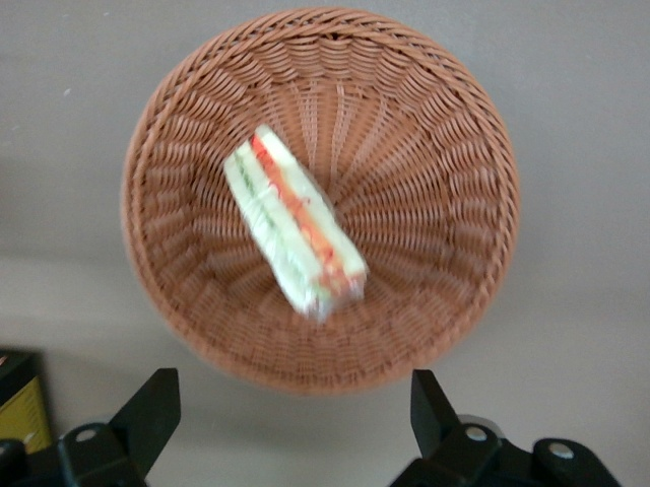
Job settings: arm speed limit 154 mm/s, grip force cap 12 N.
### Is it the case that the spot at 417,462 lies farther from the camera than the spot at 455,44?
no

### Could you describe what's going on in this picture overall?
A round, reddish-brown woven basket sits on a plain grey surface with a plastic-wrapped sandwich inside it. Two black gripper fingers reach in from the bottom edge, and part of a black and yellow object shows in the lower left corner.

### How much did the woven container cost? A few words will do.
Can't tell from the photo.

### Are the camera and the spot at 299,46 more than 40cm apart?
no

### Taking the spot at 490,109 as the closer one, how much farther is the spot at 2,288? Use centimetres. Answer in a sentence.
Measured from the camera, the spot at 2,288 sits behind the spot at 490,109 by 10.7cm.

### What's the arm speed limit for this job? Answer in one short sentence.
The arm speed limit is 154 mm/s.

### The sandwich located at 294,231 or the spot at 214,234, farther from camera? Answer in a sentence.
Between the sandwich located at 294,231 and the spot at 214,234, the object deeper in the scene is the spot at 214,234.

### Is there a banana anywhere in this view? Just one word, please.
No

